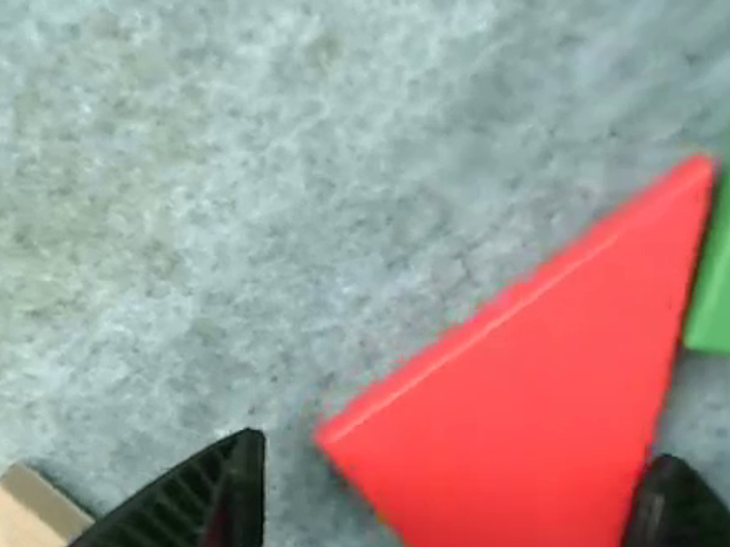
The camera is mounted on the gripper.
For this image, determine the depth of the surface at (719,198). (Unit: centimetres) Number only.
10.7

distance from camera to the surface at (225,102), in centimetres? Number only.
10.9

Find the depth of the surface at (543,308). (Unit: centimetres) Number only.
10.2

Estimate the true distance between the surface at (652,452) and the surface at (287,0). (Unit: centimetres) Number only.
8.7

